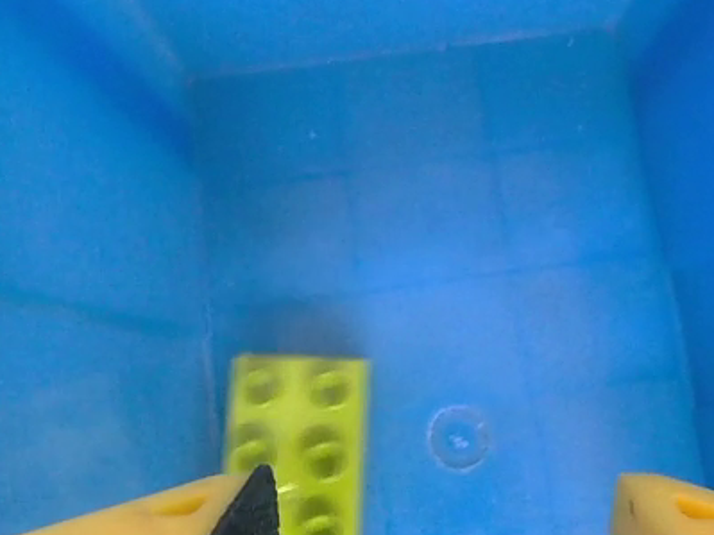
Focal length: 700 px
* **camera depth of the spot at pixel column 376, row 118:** 19.6cm.
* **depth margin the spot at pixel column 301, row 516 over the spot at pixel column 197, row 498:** 8.0cm.
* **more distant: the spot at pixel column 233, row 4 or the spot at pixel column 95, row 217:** The spot at pixel column 233, row 4.
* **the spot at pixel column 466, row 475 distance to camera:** 18.1cm.
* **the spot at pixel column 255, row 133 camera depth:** 19.7cm.
